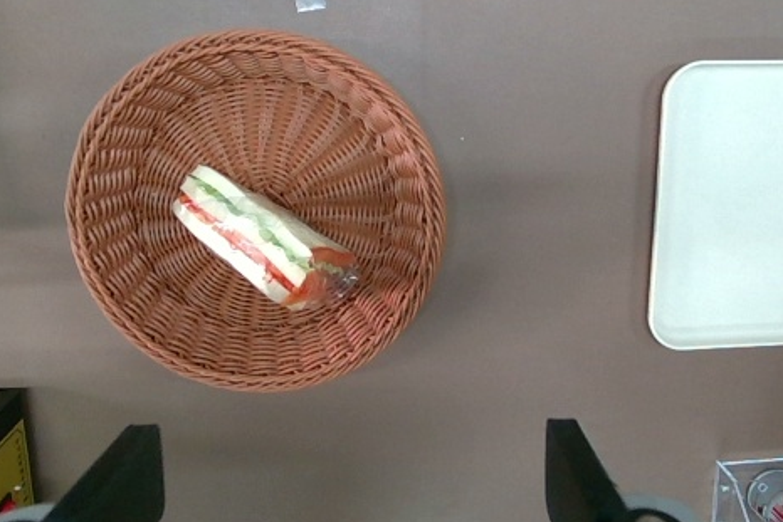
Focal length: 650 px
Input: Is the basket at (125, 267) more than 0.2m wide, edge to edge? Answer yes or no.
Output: Yes.
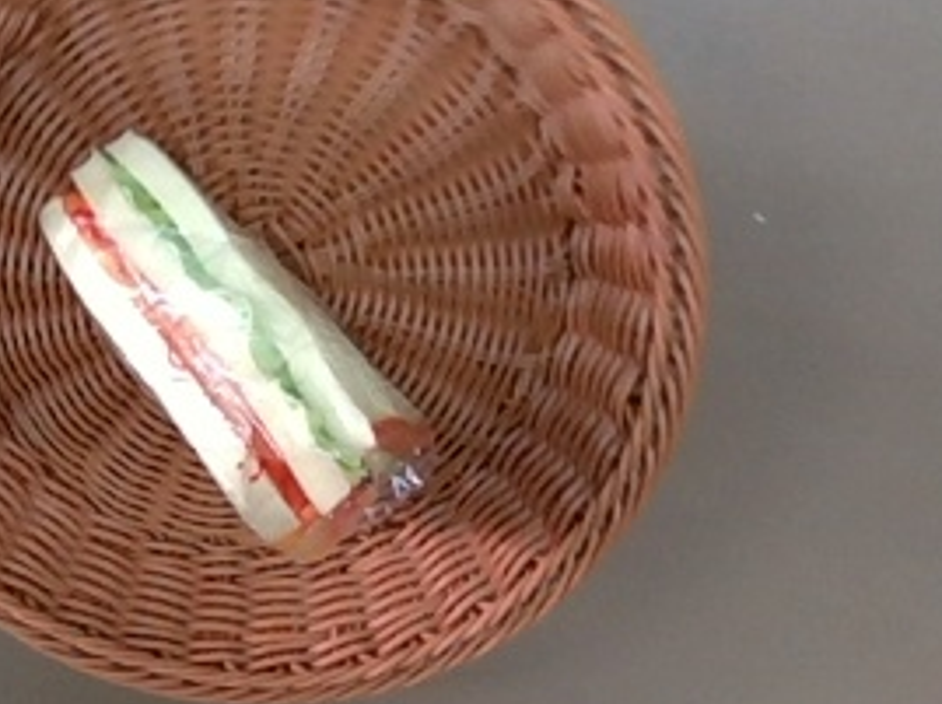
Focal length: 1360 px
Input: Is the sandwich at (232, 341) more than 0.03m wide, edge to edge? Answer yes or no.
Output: Yes.
